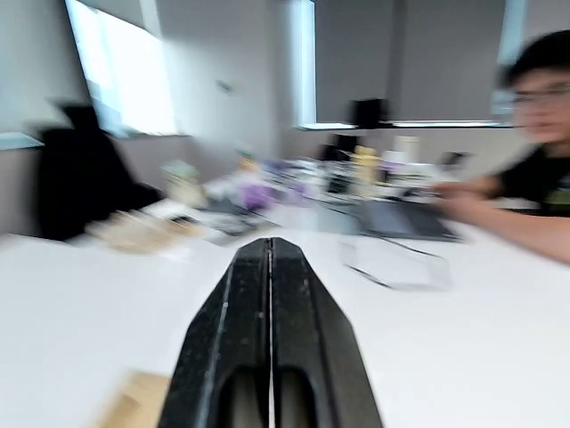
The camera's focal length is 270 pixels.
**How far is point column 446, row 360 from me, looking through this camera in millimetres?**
342 millimetres.

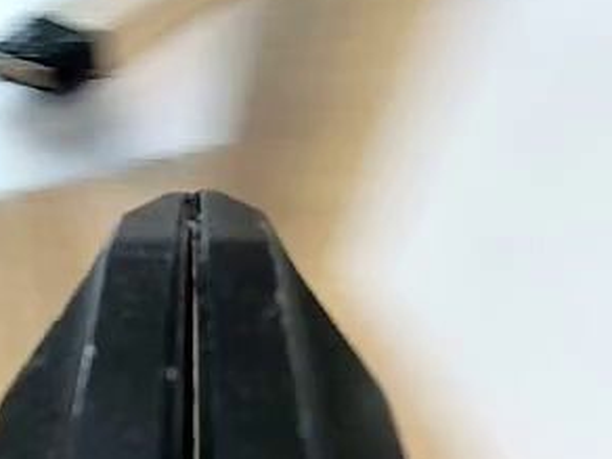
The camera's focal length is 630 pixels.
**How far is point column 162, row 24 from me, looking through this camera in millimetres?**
234 millimetres.

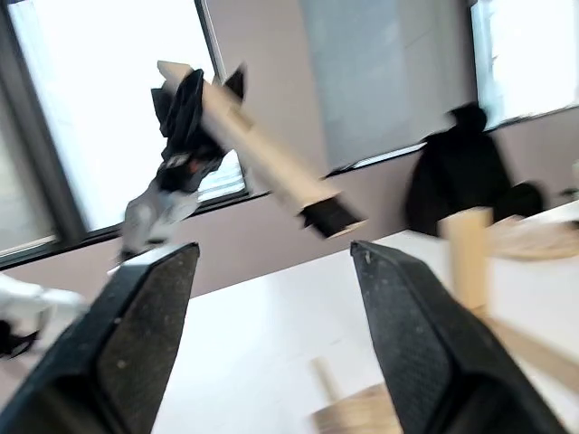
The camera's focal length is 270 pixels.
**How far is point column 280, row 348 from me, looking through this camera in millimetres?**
519 millimetres.

